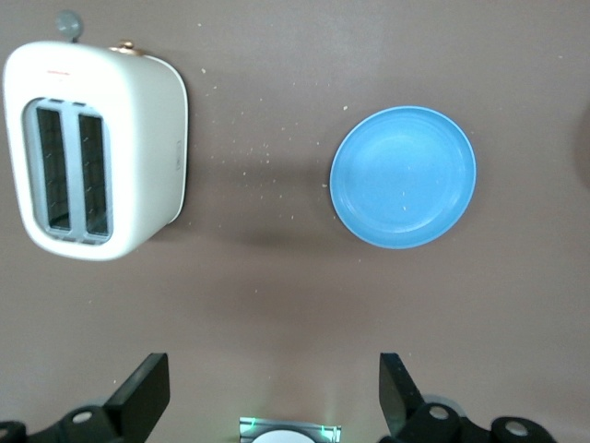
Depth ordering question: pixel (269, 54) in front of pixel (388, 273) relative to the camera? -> Yes
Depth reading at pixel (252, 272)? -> 57.3 cm
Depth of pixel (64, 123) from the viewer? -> 35.0 cm
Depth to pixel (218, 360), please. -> 63.6 cm
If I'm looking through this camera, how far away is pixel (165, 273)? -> 58.2 cm
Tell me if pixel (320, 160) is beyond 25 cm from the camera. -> Yes
